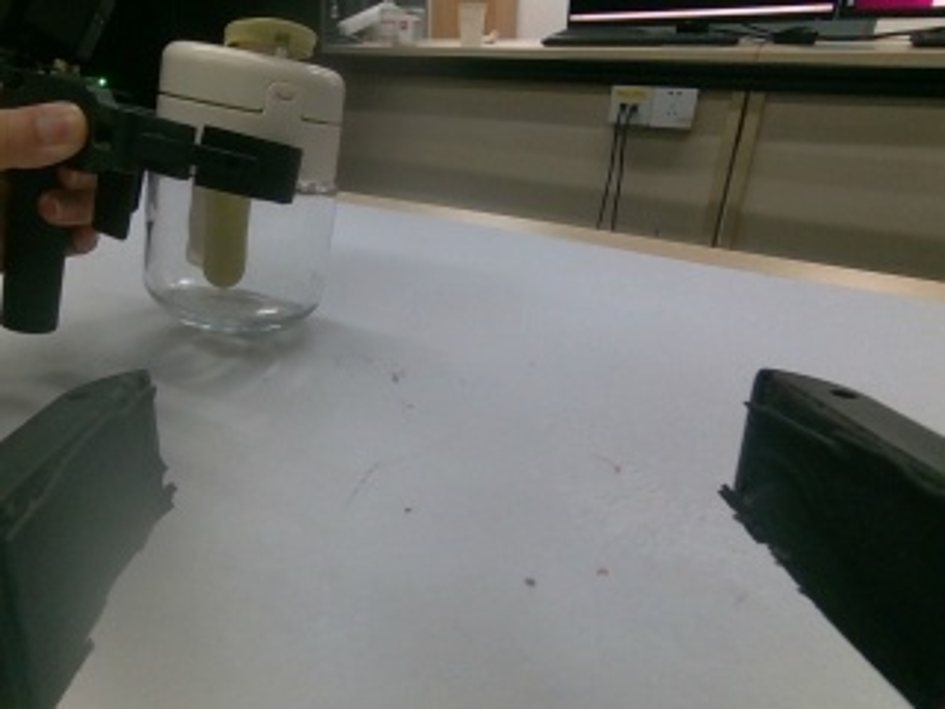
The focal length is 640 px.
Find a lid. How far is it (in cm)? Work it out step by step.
Pixel: (214, 75)
Endpoints: (164, 66), (341, 97)
Span in the image = sqrt((341 - 164)^2 + (97 - 66)^2) = 180 px
Actual span: about 7.0 cm
Distance from the camera = focal length * actual span / span in the image = 640 * 7.0 / 180 = 24.9 cm
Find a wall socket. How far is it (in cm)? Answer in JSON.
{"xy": [665, 104], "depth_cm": 132.6}
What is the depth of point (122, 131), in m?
0.213
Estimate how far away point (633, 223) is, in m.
1.463
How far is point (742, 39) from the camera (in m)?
1.282
